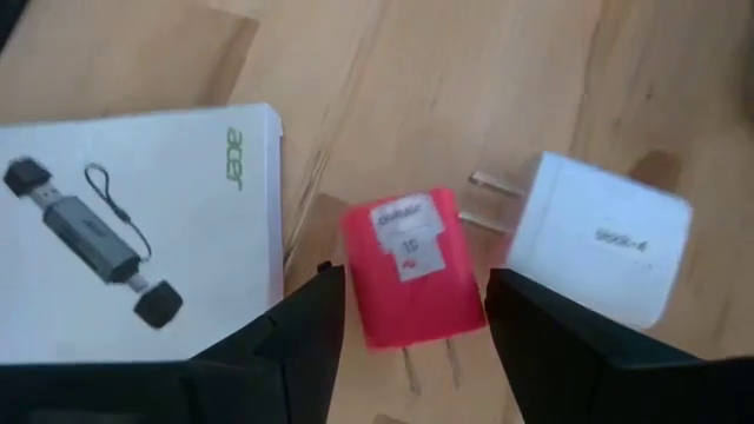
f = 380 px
From the end effector fingertips to the white cube at (601, 254) it is 5.0 cm.
The red cube at (411, 270) sits 0.9 cm from the gripper's fingertips.
The horizontal and vertical correction to target the white flat packet at (130, 246) is 8.9 cm to the left and 0.5 cm up.
